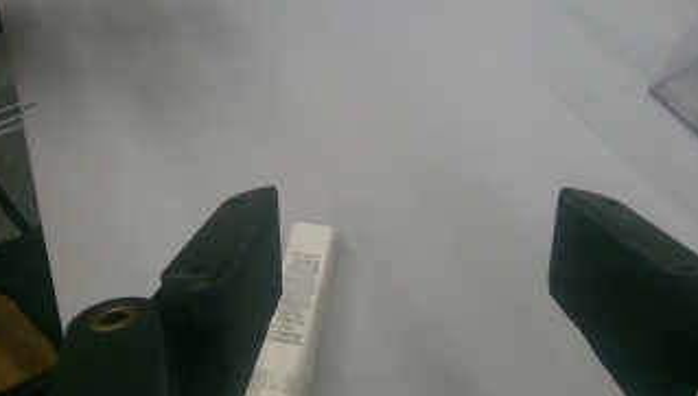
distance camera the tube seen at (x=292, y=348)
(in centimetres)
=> Around 18.0 cm
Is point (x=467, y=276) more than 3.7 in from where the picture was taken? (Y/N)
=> Y
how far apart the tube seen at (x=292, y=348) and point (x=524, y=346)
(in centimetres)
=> Around 9.6 cm
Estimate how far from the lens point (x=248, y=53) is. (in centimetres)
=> Around 29.1 cm
